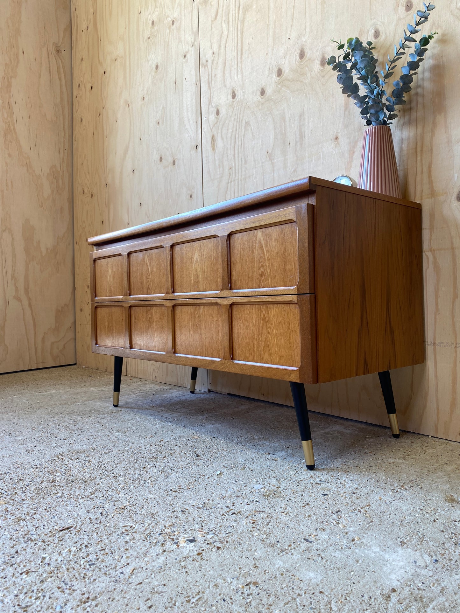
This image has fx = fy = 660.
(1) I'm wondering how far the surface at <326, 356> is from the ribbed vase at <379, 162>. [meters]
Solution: 0.653 meters.
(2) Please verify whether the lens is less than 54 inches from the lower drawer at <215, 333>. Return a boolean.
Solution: False
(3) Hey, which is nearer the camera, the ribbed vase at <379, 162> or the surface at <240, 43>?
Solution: The ribbed vase at <379, 162>.
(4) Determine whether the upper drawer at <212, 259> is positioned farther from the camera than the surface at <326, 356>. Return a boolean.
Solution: True
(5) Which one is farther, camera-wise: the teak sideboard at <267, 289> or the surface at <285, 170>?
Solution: The surface at <285, 170>.
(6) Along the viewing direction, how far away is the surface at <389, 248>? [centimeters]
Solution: 193.2 centimeters.
